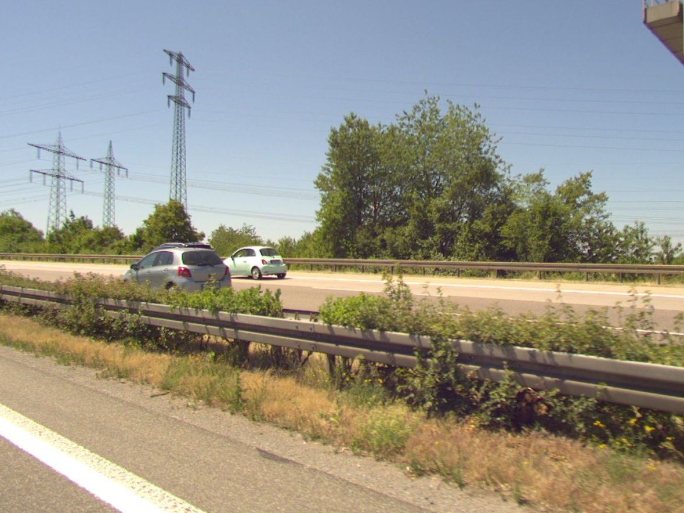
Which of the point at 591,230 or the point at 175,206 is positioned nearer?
the point at 591,230

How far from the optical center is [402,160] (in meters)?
34.5

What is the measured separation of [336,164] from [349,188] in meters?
2.03

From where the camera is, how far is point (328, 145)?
34792 millimetres

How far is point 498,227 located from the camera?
3011cm

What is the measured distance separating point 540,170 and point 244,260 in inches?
803

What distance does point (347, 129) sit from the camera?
34.3 m

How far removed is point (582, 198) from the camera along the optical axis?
27.7 meters

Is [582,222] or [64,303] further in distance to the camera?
[582,222]

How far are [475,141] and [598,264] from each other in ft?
34.5

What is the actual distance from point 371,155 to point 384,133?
1658mm

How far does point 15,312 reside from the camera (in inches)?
490

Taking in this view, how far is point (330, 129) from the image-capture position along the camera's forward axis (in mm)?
34352

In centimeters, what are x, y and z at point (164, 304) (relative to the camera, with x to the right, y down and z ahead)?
(-250, 66, 842)

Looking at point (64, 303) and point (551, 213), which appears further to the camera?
point (551, 213)

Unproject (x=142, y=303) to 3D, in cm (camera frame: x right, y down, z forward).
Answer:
(-282, 64, 845)

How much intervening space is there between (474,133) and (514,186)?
3370mm

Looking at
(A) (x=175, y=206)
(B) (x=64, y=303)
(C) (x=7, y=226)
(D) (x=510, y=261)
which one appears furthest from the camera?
(C) (x=7, y=226)

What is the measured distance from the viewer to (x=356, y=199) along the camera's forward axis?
1392 inches

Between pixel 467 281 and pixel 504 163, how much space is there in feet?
40.0

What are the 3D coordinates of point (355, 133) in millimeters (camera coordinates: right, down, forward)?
(887, -7224, 34937)

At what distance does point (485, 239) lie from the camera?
96.7ft

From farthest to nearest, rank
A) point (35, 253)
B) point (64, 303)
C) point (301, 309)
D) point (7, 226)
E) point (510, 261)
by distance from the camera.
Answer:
1. point (7, 226)
2. point (35, 253)
3. point (510, 261)
4. point (301, 309)
5. point (64, 303)
